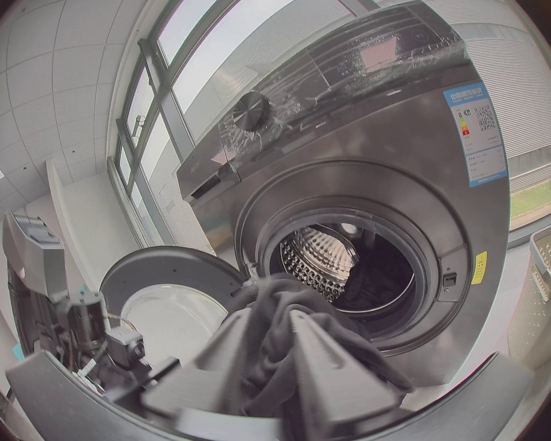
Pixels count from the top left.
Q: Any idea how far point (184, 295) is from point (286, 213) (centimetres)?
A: 28.9 cm.
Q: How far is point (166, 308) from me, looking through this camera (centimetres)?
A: 28.8 cm.
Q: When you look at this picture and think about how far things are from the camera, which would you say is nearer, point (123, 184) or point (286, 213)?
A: Point (286, 213).
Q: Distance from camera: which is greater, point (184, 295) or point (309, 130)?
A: Point (184, 295).
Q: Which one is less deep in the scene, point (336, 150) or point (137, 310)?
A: Point (336, 150).
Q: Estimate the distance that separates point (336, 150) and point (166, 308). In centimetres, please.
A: 43.2 cm.
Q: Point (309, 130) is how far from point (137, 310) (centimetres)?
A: 48.3 cm.
